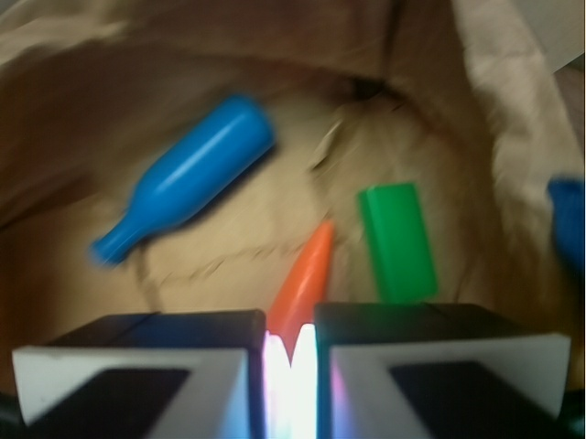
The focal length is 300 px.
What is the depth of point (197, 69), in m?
0.142
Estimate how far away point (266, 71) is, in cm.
15.6
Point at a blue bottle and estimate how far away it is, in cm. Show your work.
Location: (231, 139)
Edges: (94, 259), (262, 111)
Size in pixels = √((262 - 94)² + (259 - 111)²) = 224 px
True size ≈ 11.1 cm
Distance from the camera = focal length · true size / size in pixels = 300 · 11.1 / 224 = 14.9 cm
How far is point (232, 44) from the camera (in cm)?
12.1
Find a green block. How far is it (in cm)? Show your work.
Location: (397, 241)
Edges: (369, 249), (427, 237)
Size in pixels = √((427 - 369)² + (249 - 237)²) = 59 px
True size ≈ 3.0 cm
Distance from the camera = focal length · true size / size in pixels = 300 · 3.0 / 59 = 15.3 cm
